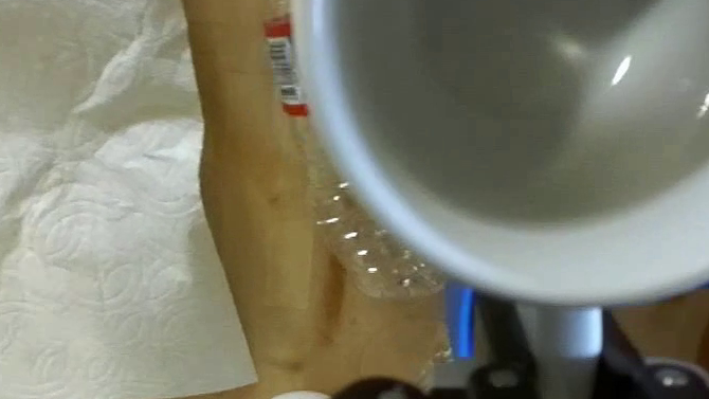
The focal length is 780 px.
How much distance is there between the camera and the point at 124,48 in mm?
357

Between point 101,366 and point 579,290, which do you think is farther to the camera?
point 101,366

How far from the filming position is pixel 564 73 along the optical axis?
18.5 centimetres

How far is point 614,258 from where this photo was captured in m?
0.13

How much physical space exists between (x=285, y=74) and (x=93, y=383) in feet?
0.70

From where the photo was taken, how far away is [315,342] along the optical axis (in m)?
0.43

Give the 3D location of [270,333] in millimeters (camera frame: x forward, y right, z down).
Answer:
(425, -46, 74)

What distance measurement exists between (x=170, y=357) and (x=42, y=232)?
0.09 metres

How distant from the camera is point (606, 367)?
0.13m

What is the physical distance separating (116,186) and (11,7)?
91 mm

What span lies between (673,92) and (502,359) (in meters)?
0.07

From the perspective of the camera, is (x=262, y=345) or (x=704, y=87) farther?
(x=262, y=345)

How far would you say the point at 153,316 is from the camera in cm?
40.5

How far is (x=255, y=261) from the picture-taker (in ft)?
1.35

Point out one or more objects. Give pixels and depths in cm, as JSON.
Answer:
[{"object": "mug", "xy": [613, 73], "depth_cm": 18.0}]

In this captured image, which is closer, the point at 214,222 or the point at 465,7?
the point at 465,7

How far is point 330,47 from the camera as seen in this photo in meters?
0.12

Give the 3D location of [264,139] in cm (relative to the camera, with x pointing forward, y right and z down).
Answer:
(38.7, -4.4, -2.9)
